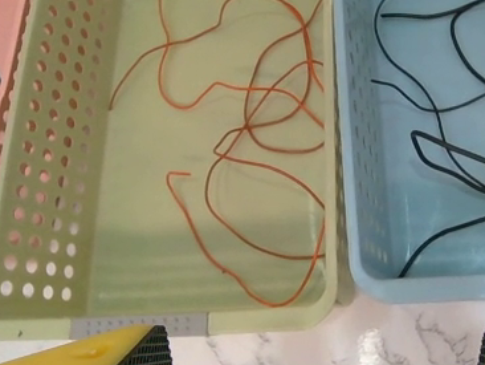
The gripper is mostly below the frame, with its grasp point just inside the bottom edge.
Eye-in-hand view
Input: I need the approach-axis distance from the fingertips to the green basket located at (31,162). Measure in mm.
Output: 230
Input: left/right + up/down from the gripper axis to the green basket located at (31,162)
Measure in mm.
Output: 191 left and 80 down
